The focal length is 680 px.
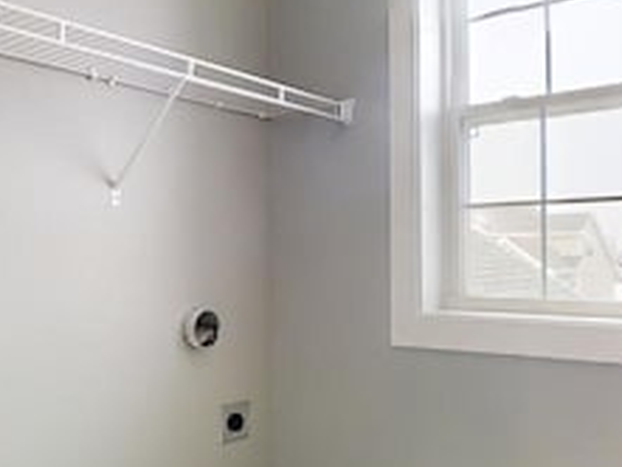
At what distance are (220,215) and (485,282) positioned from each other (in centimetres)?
83

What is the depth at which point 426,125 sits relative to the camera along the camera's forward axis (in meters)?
1.95

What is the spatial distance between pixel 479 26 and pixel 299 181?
0.73 m

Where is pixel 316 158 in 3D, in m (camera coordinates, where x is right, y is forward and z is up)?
(0.04, 2.15, 0.23)

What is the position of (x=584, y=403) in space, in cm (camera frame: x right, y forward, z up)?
(68, 160, -42)

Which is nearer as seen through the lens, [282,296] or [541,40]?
[541,40]

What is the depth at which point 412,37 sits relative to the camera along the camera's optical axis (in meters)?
1.95

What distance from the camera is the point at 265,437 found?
7.37 feet

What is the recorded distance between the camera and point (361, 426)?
79.9 inches

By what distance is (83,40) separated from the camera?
1.78m

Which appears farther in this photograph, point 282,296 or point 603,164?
point 282,296

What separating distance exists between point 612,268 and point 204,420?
1247mm

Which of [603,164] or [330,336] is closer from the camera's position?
[603,164]

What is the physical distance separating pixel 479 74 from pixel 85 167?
3.67 feet

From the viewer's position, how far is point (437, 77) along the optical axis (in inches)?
78.7

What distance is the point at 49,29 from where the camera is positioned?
1709mm

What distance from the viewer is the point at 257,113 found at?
87.3 inches

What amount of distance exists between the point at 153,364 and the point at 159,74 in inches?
30.8

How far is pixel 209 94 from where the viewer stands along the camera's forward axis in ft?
6.79

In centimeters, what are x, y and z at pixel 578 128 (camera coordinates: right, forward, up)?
(73, 177, 29)

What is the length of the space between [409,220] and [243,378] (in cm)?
74
